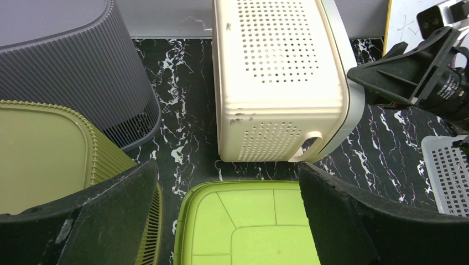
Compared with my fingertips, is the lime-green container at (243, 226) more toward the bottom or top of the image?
Bottom.

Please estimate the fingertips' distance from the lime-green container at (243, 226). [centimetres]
30.1 centimetres.

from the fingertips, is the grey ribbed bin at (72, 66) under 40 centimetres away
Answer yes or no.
Yes.

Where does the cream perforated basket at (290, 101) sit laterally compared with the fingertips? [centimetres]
8.2 centimetres right.

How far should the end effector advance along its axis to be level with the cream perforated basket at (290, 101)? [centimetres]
16.0 centimetres.

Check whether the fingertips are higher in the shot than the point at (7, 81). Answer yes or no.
No.

